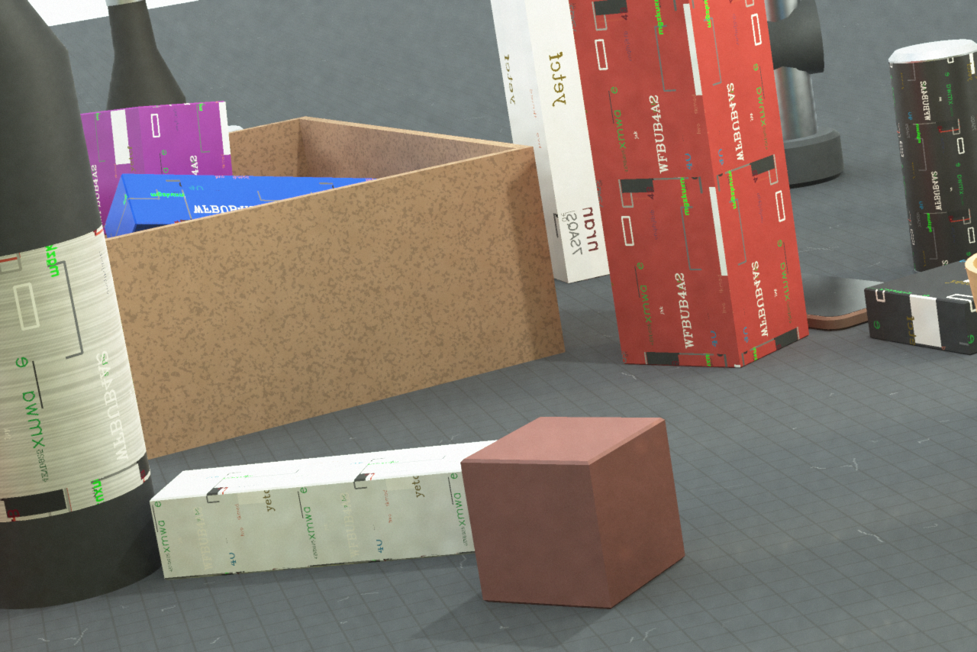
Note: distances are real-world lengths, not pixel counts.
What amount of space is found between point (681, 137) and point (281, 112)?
1701 millimetres

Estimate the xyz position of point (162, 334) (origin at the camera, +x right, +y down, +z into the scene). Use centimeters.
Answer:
(-17.3, 0.4, 126.6)

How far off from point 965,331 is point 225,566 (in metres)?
0.407

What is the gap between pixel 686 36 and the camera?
48.28 inches

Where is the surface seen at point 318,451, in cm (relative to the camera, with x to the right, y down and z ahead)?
(-8.8, 6.5, 123.0)

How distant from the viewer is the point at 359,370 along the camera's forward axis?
1.315 metres

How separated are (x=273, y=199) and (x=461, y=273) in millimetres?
130

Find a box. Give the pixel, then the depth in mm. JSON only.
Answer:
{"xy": [314, 512], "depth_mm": 1024}

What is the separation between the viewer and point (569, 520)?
2.998ft

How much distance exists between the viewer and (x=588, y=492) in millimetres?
905

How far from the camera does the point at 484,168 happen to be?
1330mm

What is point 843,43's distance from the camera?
2.662m

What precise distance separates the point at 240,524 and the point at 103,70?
3085 millimetres

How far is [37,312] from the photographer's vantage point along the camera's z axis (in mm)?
1014

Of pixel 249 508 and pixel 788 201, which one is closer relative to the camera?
pixel 249 508

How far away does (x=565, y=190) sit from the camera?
154.9 centimetres

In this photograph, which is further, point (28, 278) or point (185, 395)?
point (185, 395)

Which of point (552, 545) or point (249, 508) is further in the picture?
point (249, 508)
